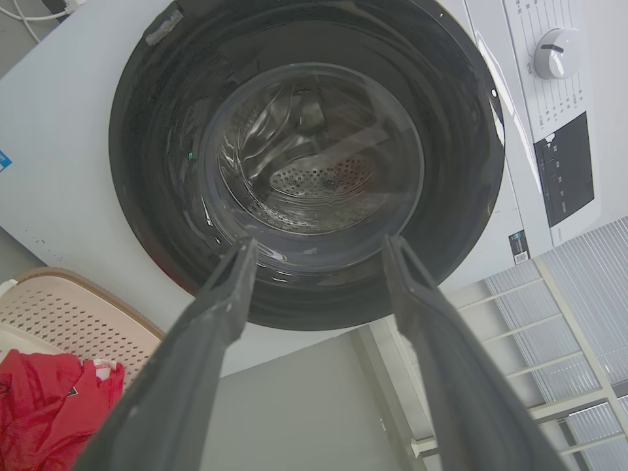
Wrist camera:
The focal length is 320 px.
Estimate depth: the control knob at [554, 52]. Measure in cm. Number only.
35.4

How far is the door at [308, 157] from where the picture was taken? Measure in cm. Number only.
48.8

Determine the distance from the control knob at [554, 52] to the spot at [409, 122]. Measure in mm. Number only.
184

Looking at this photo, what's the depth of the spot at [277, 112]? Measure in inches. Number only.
17.4

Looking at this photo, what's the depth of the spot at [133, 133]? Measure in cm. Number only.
38.1

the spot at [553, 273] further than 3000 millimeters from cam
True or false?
False.

